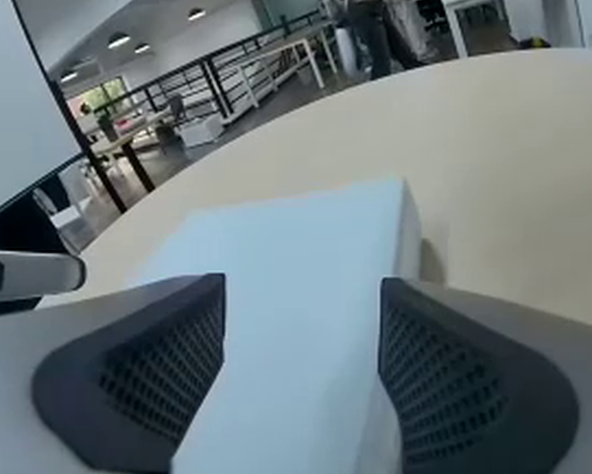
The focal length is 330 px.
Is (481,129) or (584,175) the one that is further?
(481,129)

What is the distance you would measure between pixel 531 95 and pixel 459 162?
7.33 inches

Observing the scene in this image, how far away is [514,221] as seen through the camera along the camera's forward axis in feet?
0.834

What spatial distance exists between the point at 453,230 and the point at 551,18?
8.724ft

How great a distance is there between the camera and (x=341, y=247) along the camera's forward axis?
0.233 m

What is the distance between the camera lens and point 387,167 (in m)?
0.408

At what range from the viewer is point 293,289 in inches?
8.74

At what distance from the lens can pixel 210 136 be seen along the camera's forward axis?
3.854 m

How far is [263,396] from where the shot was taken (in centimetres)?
17.1

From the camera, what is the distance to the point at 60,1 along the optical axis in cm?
376.7

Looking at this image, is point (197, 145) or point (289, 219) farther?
point (197, 145)

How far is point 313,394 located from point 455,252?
0.168 metres

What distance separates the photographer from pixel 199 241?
320 millimetres

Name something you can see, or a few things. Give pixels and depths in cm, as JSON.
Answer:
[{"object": "folder", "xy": [287, 295], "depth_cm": 22.1}]

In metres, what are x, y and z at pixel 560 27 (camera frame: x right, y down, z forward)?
(1.866, -1.287, 1.586)

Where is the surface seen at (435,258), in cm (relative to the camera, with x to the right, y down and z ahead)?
(11.3, 2.2, 26.8)

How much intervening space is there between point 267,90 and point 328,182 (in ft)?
15.932
